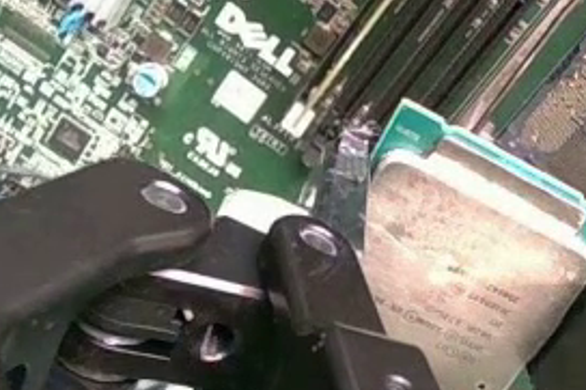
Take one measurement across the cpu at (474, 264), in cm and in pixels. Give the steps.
True size ~ 4.3 cm
Edges: (369, 178), (555, 331)
Size in the image = sqrt((555 - 369)**2 + (331 - 178)**2) = 241 px
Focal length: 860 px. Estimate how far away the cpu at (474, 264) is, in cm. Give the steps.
Depth = focal length * true size / size in the image = 860 * 4.3 / 241 = 15.3 cm
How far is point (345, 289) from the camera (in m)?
0.108
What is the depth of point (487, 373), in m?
0.155
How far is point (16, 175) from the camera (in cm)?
27.7
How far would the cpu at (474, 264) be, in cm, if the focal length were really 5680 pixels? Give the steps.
Depth = focal length * true size / size in the image = 5680 * 4.3 / 241 = 101.3 cm
